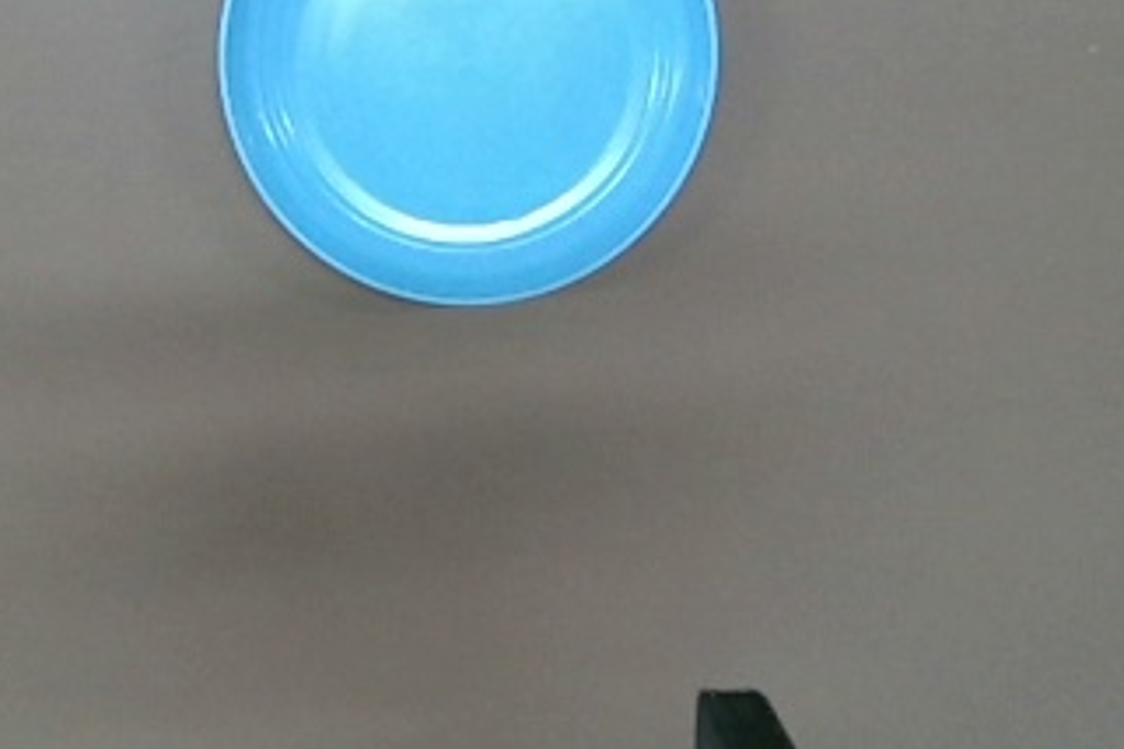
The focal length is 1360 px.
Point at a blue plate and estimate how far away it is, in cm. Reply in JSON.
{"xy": [470, 19], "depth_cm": 55.3}
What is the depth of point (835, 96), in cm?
56.4
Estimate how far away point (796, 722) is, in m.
0.607
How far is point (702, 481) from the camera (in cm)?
58.9
